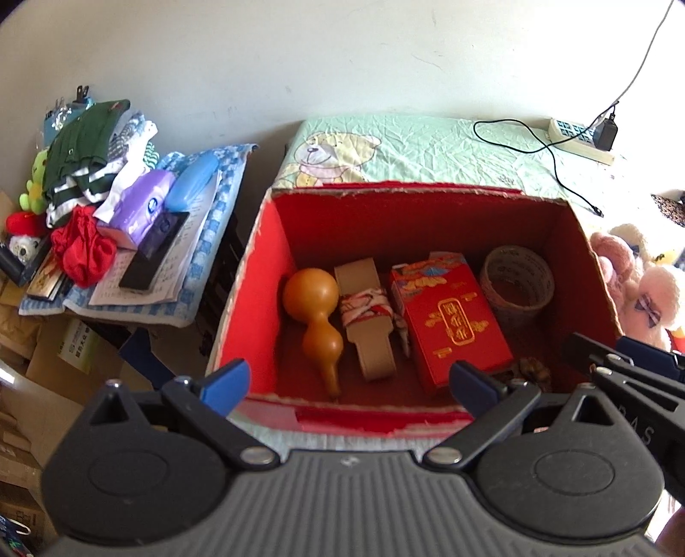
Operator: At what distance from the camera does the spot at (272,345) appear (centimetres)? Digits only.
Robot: 29.1
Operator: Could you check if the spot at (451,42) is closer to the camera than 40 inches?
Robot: Yes
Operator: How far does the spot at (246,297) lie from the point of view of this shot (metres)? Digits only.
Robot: 0.233
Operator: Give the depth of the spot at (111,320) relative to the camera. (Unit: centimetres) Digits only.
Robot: 38.8
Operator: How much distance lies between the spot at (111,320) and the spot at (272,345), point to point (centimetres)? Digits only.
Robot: 31.0
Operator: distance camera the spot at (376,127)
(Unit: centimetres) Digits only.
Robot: 57.2
